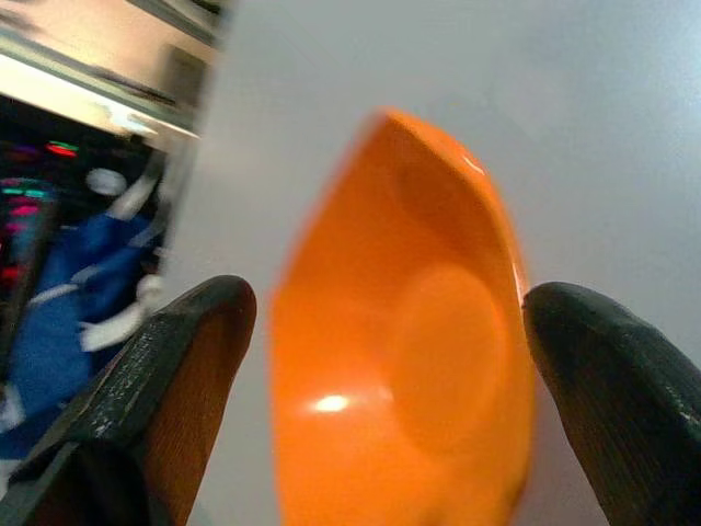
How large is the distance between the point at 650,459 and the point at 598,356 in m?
0.017

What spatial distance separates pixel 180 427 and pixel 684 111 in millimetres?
187

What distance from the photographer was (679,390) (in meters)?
0.061

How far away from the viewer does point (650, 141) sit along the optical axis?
16.2 cm

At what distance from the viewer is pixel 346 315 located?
24.3cm

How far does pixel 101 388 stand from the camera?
63 mm

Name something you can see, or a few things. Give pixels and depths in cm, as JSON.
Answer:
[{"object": "orange bowl", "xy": [410, 339], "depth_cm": 23.0}]

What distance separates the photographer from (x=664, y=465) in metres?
0.062

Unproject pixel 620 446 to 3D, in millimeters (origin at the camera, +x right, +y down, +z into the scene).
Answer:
(43, 30, 70)

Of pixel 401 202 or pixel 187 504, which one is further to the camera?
pixel 401 202

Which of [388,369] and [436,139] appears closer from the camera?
[436,139]

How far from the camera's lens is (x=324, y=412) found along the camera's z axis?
0.236m

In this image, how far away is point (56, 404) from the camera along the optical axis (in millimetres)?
597

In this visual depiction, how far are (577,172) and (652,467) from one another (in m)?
0.141

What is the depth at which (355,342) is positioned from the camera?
0.798ft

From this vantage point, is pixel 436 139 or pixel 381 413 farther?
pixel 381 413

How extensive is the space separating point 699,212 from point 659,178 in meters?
0.018

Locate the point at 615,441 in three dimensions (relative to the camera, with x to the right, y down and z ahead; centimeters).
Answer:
(4.3, 2.9, 7.2)
